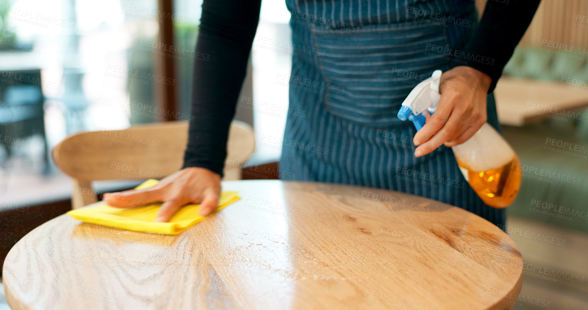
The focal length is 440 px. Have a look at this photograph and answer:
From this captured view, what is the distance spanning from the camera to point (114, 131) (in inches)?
44.7

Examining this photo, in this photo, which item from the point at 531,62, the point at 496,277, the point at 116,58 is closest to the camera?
the point at 496,277

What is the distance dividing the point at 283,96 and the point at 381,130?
2.41 metres

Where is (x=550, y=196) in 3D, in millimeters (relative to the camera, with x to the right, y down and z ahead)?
(1128, 182, 1931)

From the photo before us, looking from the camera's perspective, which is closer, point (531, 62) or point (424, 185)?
point (424, 185)

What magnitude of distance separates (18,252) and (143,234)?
0.51ft

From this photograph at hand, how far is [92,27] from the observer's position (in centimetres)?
217

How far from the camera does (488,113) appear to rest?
79 centimetres

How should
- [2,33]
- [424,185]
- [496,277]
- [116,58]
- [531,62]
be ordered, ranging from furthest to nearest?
[531,62] > [116,58] > [2,33] > [424,185] > [496,277]

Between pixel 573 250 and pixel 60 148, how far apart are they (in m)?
1.94

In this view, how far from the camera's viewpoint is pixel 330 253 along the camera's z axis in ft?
1.87

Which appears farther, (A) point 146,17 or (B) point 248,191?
(A) point 146,17

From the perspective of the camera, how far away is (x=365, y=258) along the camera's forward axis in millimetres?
554

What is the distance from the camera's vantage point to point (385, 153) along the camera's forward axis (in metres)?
0.85

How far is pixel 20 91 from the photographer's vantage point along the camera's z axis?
205 centimetres

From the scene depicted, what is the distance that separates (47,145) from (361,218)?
1.99 m

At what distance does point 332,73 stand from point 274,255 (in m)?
0.43

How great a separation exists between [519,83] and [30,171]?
8.81 feet

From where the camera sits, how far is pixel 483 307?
1.44ft

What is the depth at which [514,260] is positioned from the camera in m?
0.55

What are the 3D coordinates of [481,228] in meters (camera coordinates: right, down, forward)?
(0.28, 0.11, 0.65)

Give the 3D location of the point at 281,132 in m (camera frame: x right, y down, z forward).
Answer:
(-0.09, -0.17, 3.23)
